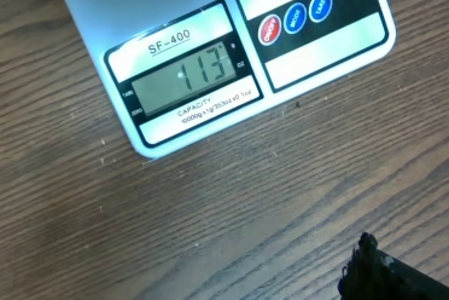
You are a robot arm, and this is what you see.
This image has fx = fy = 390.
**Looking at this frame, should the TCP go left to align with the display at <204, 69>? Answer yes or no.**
No

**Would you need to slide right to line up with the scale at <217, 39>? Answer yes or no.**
Yes

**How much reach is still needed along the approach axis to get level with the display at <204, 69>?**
0.127m from the fingertips.

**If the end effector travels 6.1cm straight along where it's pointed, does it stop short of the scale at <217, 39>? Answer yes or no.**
Yes

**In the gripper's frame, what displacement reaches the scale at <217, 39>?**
Shift 0.025m right, 0.023m up and 0.131m forward.

